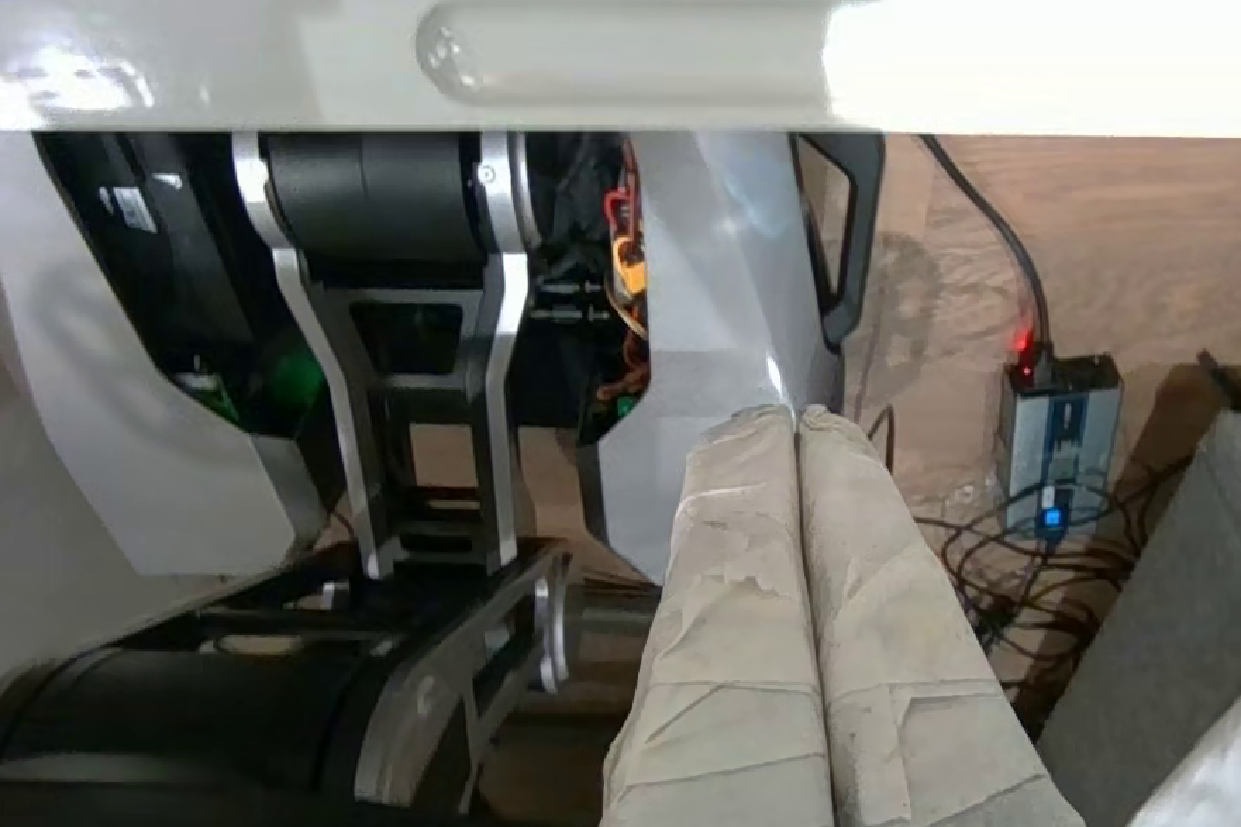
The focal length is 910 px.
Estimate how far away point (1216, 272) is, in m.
0.77
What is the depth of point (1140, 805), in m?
0.85
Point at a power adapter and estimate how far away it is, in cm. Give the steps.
Position in the image: (1062, 392)
Edge pixels: (997, 444), (1111, 453)
Apparent size = √((1111 − 997)² + (453 − 444)²) = 114 px
Actual size ≈ 10.8 cm
Distance = focal length × actual size / apparent size = 910 × 10.8 / 114 = 86.2 cm
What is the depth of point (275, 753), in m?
0.34
